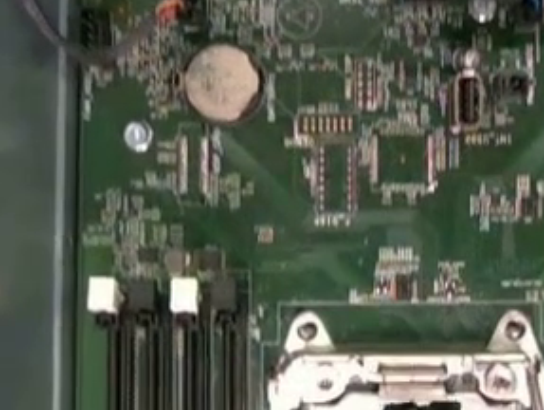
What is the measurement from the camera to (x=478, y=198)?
0.663 ft

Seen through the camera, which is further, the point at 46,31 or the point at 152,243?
the point at 152,243

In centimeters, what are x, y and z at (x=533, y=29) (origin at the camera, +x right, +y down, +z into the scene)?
(7.2, -4.8, 19.7)

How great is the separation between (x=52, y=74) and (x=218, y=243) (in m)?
0.06

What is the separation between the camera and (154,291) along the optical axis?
0.644 ft

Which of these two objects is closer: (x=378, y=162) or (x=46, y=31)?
(x=46, y=31)

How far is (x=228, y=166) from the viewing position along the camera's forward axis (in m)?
0.21

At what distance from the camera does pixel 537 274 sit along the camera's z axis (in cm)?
20.1

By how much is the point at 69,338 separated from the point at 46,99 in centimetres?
6.4

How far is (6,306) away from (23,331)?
1.1 cm

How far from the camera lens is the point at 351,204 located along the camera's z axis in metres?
0.21

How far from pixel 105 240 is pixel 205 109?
0.150 ft

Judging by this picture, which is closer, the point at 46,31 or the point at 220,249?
the point at 46,31

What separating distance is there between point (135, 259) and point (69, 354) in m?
0.03

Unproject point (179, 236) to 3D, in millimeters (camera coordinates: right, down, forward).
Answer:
(-25, 8, 213)

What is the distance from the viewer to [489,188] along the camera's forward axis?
20.1cm

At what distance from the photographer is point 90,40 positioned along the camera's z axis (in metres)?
0.20

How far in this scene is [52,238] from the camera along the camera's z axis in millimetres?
207

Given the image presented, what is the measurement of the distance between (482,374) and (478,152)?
59 mm

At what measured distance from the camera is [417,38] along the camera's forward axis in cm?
20.1

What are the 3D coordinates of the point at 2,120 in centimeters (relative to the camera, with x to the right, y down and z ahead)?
(-6.1, -2.0, 18.0)
